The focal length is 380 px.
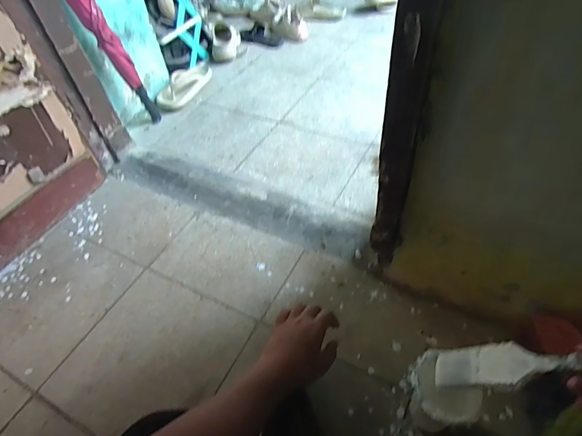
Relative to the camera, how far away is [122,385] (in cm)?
69.6

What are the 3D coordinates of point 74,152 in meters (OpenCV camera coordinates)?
(-0.568, -0.172, 0.991)

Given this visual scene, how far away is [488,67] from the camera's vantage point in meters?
0.424

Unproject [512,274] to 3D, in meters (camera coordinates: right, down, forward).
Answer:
(0.366, 0.093, 0.624)

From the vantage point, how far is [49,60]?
2.925ft

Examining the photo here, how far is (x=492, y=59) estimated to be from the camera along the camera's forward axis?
417 mm

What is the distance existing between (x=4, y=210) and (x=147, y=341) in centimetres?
48.9

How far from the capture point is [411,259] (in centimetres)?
69.7

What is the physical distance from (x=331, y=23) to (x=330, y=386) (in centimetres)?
162.1

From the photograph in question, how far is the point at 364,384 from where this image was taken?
26.26 inches

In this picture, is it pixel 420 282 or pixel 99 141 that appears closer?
pixel 420 282

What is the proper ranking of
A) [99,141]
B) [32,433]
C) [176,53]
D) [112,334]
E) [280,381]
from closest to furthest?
[280,381] → [32,433] → [112,334] → [99,141] → [176,53]

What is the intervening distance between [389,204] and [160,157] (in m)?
0.766

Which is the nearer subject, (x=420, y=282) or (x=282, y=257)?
(x=420, y=282)

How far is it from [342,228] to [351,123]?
47.5 cm

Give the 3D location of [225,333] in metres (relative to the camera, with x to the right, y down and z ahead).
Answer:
(-0.130, 0.227, 0.744)

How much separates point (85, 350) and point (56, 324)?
0.348 feet

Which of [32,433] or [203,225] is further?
[203,225]

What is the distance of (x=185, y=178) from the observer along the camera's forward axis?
3.450 feet

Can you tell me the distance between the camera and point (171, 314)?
2.575ft

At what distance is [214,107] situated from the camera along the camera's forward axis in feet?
4.392

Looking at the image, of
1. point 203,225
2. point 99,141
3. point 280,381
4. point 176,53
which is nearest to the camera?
point 280,381

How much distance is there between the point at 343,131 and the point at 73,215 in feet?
2.683
